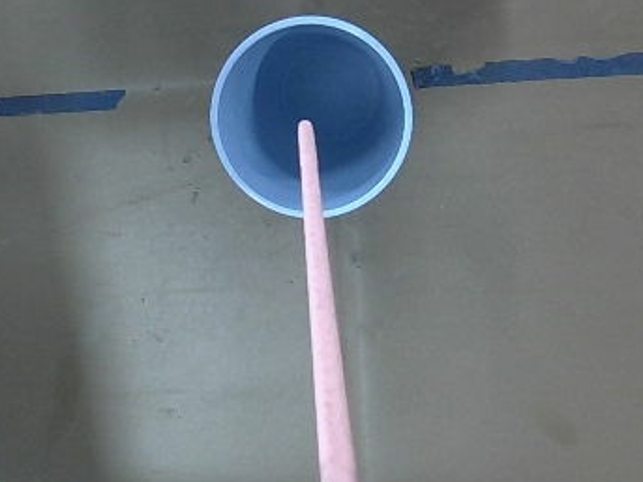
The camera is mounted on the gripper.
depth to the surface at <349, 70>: 432 mm.
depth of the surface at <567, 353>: 463 mm.
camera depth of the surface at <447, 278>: 459 mm.
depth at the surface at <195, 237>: 468 mm.
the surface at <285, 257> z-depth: 465 mm.
